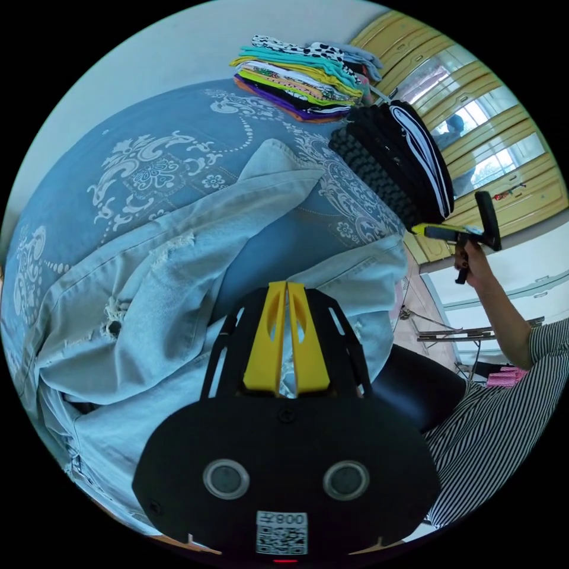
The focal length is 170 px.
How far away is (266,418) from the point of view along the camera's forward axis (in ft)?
0.15

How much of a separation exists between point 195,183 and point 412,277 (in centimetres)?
222.7

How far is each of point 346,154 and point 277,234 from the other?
39.9cm

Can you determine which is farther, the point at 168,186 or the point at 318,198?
the point at 318,198

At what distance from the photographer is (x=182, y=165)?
259 millimetres

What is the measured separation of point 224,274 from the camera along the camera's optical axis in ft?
0.83

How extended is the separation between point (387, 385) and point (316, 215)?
1.374 feet

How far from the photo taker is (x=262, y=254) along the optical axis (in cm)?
28.4

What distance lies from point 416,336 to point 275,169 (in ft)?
6.78

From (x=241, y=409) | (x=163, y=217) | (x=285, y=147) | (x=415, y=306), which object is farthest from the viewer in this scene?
(x=415, y=306)

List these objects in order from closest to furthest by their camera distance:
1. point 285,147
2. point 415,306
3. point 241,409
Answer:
point 241,409
point 285,147
point 415,306

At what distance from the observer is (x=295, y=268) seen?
29.8 cm

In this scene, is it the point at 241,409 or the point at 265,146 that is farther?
the point at 265,146

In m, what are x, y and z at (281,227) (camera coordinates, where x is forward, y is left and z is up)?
(0.308, 0.010, 0.119)

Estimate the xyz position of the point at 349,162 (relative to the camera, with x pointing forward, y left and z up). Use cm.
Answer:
(42.3, -20.4, 40.9)

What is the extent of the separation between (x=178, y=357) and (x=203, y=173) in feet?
1.13

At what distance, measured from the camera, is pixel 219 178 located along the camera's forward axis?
0.28 m

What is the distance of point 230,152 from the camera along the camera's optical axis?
30.5 cm

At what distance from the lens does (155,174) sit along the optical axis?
23.3cm

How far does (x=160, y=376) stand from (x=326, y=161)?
0.63 meters

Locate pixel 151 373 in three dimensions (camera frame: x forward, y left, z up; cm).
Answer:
(17.1, 19.0, -11.8)

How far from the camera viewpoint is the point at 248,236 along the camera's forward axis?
26.7 cm
